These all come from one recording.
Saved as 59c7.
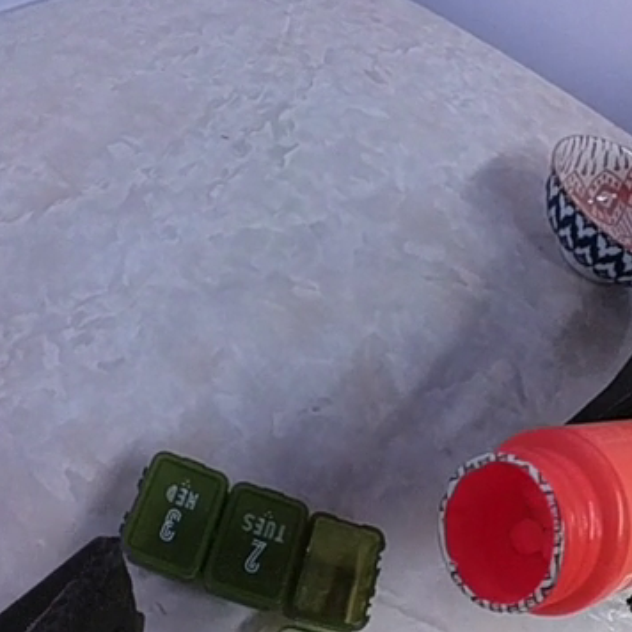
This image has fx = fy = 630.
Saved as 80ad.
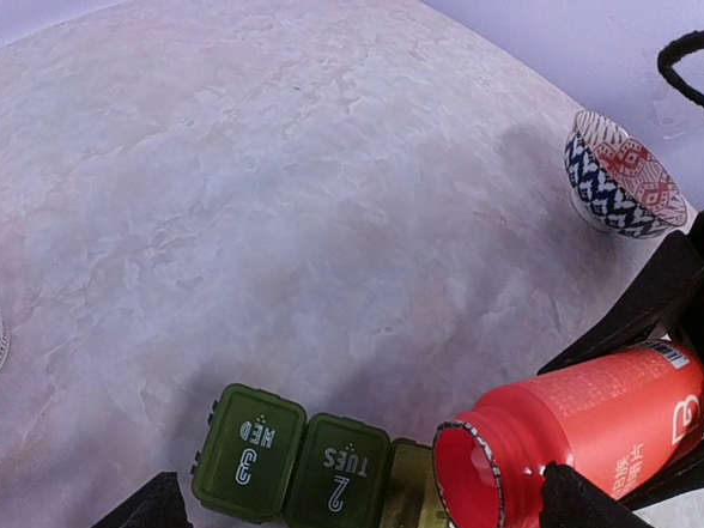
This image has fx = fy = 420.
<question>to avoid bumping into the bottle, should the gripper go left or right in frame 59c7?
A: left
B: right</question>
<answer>A</answer>
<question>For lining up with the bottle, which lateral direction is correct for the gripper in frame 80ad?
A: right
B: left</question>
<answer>A</answer>
